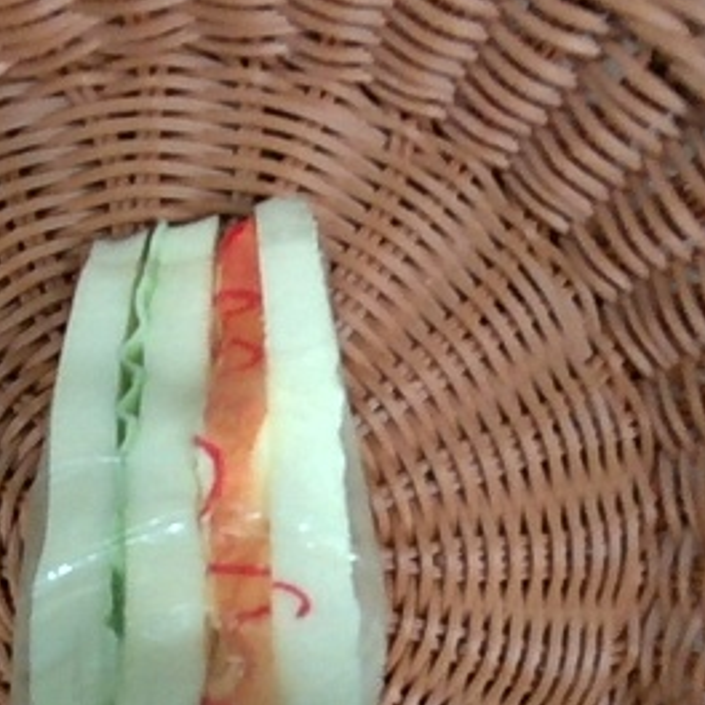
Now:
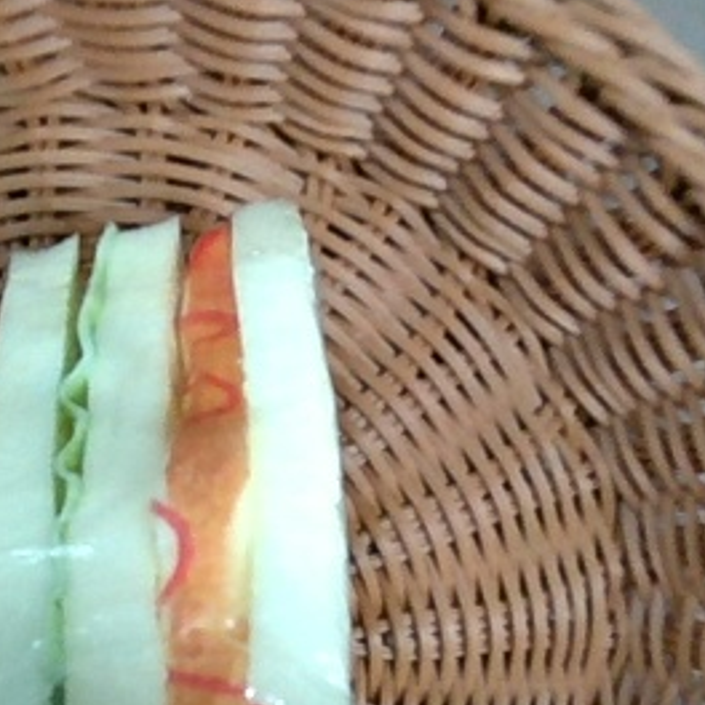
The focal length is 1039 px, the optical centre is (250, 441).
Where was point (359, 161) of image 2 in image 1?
[438, 122]
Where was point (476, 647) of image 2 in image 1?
[518, 573]
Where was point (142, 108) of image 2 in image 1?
[244, 62]
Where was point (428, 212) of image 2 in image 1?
[499, 172]
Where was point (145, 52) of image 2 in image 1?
[252, 10]
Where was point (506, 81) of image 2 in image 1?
[582, 53]
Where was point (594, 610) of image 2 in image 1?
[627, 548]
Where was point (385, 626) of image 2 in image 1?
[437, 547]
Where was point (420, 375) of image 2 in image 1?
[483, 321]
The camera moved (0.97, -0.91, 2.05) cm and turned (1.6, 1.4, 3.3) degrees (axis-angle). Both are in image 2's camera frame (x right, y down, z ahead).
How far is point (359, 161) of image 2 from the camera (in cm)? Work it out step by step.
In image 1: (438, 122)
Lens distortion: small
Corrected for the turn = (438, 122) rotated by (-1.6, -1.4, -3.3) degrees = (393, 145)
Disparity in x = 393 − 359 = 34 px
Pixels from centre = 393 − 250 = 143 px
Depth = (focal length × move right − pixels from centre × move ahead) ÷ disparity = (1039 × 0.97 − 143 × 2.05) ÷ 34 = (1007.83 − 293.15) ÷ 34 = 714.68 ÷ 34 = 21.0 cm
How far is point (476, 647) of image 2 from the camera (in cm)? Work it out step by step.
In image 1: (518, 573)
Lens distortion: small
Corrected for the turn = (518, 573) rotated by (-1.6, -1.4, -3.3) degrees = (500, 587)
Disparity in y = 587 − 647 = -60 px
Pixels from centre = 587 − 441 = 146 px
Depth = (focal length × move down − pixels from centre × move ahead) ÷ disparity = (1039 × (-0.91) − 146 × 2.05) ÷ (-60) = (-945.49 − 299.3) ÷ (-60) = -1244.79 ÷ (-60) = 20.7 cm
